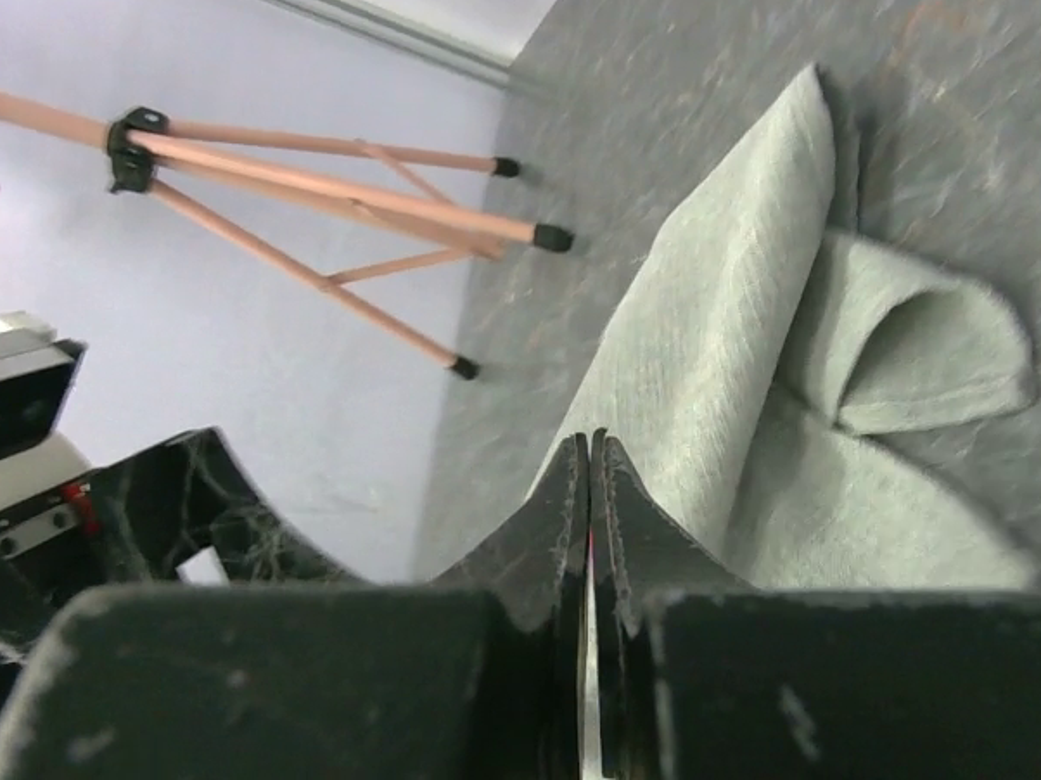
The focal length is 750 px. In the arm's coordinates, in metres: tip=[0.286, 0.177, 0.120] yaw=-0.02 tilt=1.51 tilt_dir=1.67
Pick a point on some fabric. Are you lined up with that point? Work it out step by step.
Fabric: at (794, 339)
Spot straight below the gripper: (978, 536)
Offset right in the picture: about -0.047 m
Offset up in the picture: about 0.087 m
Picture right, in the arm's axes = (cos(yaw), sin(yaw)) = (cos(-0.02), sin(-0.02)) = (1.000, -0.020)
Picture up, in the arm's axes = (-sin(yaw), cos(yaw)) = (0.020, 1.000)
Move = offset right * picture right + offset up * picture up = -0.047 * (1.000, -0.020) + 0.087 * (0.020, 1.000) = (-0.045, 0.088) m
Target = tip + move = (0.286, 0.177) + (-0.045, 0.088) = (0.241, 0.265) m
Distance to move = sqrt((-0.045)^2 + 0.088^2) = 0.099 m
Lined up (within 0.02 m)? 0.099 >= 0.02, so no
